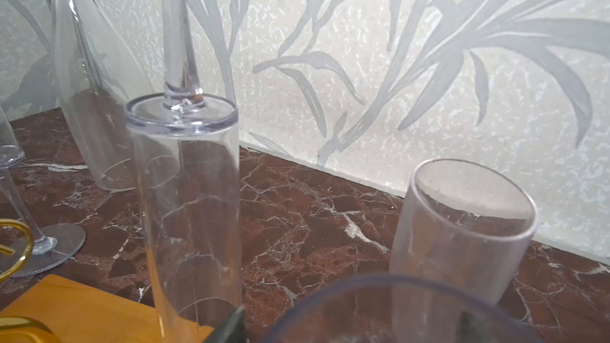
To be level with the stem at <45, 243>, the gripper must still advance 19.1 centimetres.
